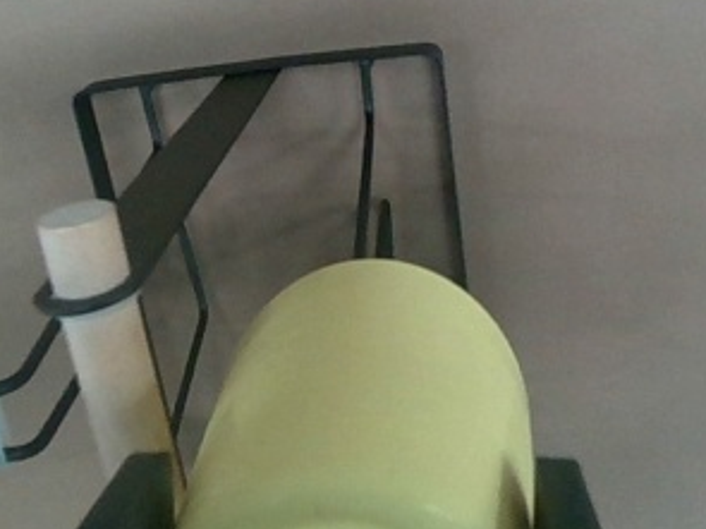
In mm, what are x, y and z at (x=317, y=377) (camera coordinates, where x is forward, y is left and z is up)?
(154, 6, -18)

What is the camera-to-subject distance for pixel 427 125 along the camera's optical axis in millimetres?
332

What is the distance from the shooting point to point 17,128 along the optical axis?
1.143ft

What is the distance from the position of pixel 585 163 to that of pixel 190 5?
152 mm

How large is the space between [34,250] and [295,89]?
12.3 cm

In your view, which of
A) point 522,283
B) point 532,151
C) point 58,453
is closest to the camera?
point 532,151

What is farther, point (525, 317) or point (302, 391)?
point (525, 317)

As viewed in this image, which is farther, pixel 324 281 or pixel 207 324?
pixel 207 324

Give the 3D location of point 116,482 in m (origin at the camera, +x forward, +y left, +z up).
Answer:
(0.150, 0.036, -0.033)

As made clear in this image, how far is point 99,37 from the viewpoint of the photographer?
1.083ft

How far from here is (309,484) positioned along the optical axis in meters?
0.13

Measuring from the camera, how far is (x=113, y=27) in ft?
1.08

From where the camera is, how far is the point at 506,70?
320 mm

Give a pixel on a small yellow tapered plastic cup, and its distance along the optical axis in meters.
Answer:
[355,508], 0.128 meters

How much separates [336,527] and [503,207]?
0.755ft

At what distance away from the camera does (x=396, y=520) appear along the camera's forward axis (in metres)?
0.13

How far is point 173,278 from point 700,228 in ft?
0.66

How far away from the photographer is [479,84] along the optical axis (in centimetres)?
32.4
